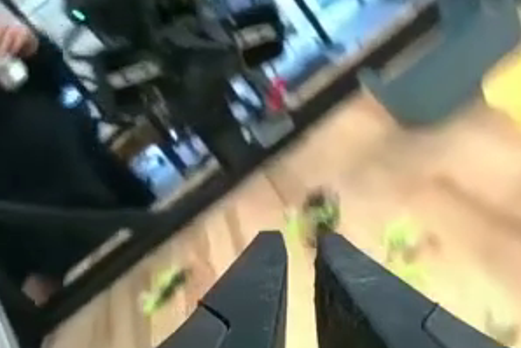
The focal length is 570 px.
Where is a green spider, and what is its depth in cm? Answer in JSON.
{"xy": [172, 278], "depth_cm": 59.3}
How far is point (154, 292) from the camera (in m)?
0.59
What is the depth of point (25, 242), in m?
0.81
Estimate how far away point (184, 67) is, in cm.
50.7
